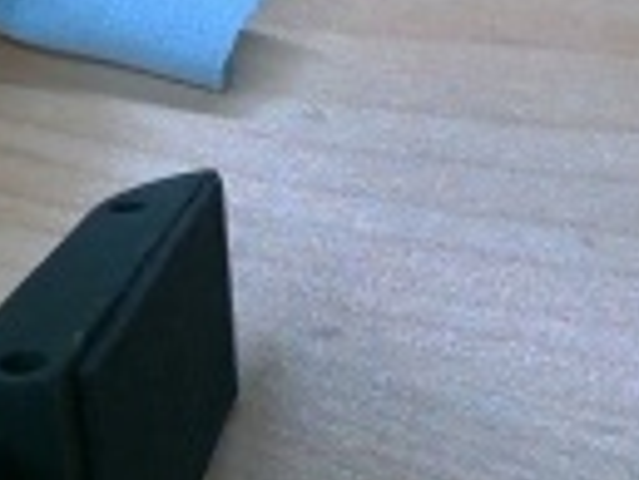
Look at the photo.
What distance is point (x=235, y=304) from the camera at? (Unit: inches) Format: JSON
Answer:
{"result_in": 4.4}
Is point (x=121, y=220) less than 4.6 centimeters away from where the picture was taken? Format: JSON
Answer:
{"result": false}
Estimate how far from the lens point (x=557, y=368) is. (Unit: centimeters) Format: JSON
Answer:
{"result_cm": 10.3}
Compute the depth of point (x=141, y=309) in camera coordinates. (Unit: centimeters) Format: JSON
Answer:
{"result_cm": 7.2}
